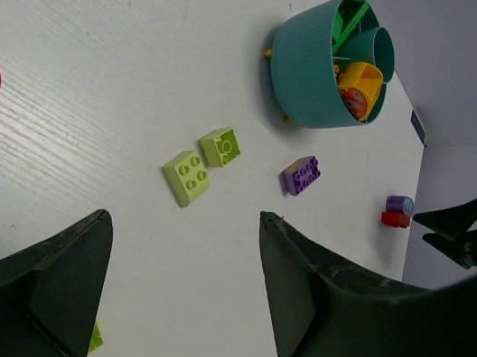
> my fingertips and the teal bowl at (x=303, y=78), less than 43 cm apart? (yes/no)
yes
> How far is the purple lego at (x=301, y=173) displaced sideways from the gripper fingers? Tell me briefly.
My estimate is 13.8 cm right.
> The purple lego at (x=301, y=173) — how far ahead of the fingertips along the approach axis? Tell me briefly.
Approximately 21.5 cm.
